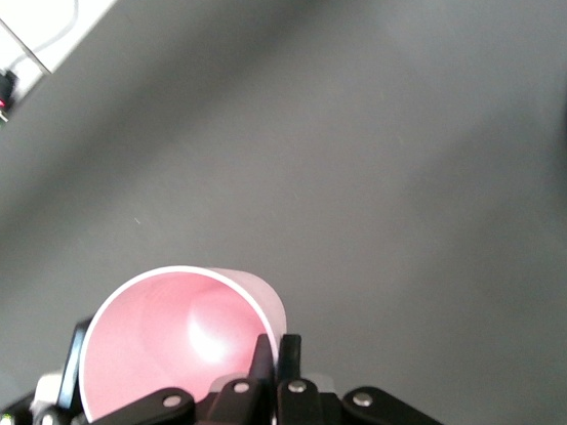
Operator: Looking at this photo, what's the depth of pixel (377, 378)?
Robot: approximately 60.8cm
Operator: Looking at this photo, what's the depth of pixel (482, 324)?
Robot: approximately 57.2cm
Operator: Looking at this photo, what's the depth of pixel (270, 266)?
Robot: approximately 60.0cm
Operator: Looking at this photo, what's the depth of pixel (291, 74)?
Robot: approximately 54.8cm
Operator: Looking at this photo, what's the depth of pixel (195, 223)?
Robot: approximately 60.3cm
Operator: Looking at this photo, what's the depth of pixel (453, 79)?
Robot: approximately 52.2cm
